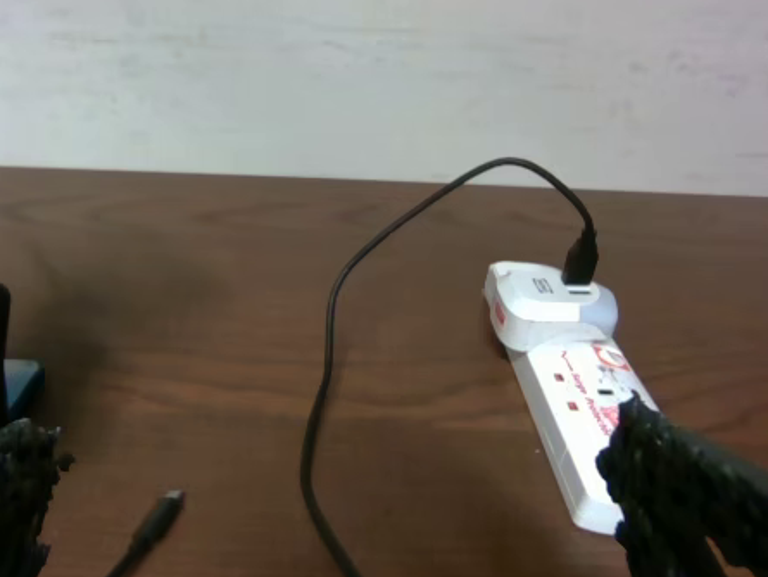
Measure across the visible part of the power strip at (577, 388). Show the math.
Real size ≈ 6.1 cm
Opposite edges: (530, 408), (631, 366)
Apparent size = √((631 - 530)² + (408 - 366)²) = 109 px
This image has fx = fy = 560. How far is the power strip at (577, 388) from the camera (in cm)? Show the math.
Distance = focal length × real size / apparent size = 560 × 6.1 / 109 = 31.3 cm
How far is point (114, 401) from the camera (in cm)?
32.8
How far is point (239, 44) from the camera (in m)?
0.55
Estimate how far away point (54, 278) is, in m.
0.44
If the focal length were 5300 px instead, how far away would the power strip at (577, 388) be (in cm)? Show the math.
Distance = focal length × real size / apparent size = 5300 × 6.1 / 109 = 296.6 cm
